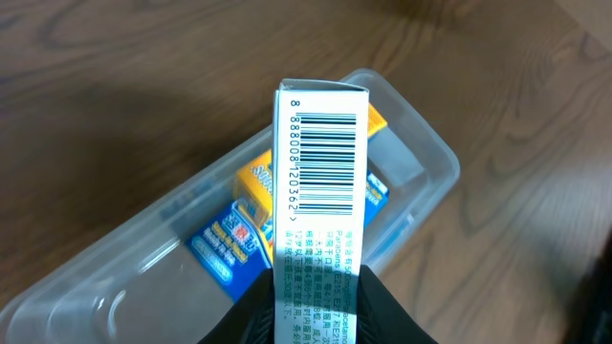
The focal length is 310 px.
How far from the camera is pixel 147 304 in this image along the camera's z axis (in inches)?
10.26

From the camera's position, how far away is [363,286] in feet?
0.257

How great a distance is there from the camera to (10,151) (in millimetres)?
272

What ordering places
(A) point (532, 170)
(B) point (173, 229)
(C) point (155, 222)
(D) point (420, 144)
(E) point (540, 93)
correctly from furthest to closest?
(E) point (540, 93), (A) point (532, 170), (D) point (420, 144), (B) point (173, 229), (C) point (155, 222)

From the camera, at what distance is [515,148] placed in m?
0.450

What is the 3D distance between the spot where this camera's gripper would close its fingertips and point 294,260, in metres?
0.018

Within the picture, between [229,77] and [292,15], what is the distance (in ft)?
0.452

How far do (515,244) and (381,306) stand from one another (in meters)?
0.410

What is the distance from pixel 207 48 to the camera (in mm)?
366

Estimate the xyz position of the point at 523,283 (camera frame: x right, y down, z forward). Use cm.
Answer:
(26.0, 13.3, 37.1)

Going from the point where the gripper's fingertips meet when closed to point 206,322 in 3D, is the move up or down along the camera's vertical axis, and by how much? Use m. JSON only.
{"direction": "down", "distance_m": 0.096}

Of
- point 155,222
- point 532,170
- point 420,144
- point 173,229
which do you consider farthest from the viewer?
point 532,170

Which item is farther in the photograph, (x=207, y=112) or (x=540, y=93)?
(x=540, y=93)

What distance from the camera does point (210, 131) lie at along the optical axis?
0.331 m

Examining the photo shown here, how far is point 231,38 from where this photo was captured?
1.249ft

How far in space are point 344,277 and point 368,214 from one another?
24.0cm

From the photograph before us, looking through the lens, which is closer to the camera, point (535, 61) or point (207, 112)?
point (207, 112)

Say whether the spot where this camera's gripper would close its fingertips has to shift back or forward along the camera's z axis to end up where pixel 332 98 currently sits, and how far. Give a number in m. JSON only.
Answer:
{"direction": "back", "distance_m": 0.019}

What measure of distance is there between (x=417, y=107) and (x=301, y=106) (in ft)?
1.268

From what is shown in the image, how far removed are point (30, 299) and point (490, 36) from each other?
662 mm

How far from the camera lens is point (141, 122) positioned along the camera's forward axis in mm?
314

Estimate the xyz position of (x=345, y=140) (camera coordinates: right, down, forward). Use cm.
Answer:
(0.9, -0.8, 7.8)

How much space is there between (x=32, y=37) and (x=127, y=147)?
15.3cm

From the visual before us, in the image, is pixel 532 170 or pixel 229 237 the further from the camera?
pixel 532 170

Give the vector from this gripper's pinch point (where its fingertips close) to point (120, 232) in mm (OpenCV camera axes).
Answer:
(-111, 2, 89)

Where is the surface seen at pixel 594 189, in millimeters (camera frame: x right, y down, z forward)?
(433, 25, 466)

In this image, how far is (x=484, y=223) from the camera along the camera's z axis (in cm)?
38.7
